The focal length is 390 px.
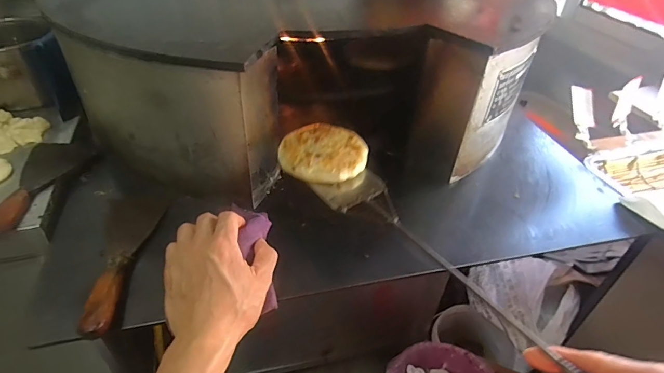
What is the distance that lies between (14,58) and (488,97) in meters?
0.69

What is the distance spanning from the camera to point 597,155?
2.148ft

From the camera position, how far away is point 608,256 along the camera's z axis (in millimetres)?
962

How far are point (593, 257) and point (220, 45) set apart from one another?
100.6cm

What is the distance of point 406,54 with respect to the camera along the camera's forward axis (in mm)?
503

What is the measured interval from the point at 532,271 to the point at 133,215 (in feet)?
2.70

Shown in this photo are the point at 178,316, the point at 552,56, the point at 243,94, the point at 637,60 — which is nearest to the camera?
the point at 178,316

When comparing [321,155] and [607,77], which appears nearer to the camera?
[321,155]

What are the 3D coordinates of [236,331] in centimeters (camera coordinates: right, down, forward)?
(-8.6, 12.9, 35.0)

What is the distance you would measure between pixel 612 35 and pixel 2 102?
53.40 inches

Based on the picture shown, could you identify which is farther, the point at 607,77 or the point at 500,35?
the point at 607,77

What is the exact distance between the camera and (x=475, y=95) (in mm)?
479

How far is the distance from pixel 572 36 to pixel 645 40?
188 mm

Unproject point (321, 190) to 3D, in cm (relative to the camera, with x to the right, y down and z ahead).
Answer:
(-1.2, 0.4, 43.8)

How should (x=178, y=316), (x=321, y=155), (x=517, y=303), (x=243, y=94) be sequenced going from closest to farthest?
(x=178, y=316)
(x=243, y=94)
(x=321, y=155)
(x=517, y=303)

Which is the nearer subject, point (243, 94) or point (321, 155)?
point (243, 94)

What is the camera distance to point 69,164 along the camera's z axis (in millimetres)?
523

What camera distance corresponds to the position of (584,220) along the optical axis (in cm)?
52.5

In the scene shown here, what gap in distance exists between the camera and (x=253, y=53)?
384 mm

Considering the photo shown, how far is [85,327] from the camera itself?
1.187 feet

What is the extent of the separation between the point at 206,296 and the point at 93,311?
11.3 cm

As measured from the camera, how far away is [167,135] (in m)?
0.46

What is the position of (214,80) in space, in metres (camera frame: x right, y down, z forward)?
(-0.120, -0.108, 0.395)
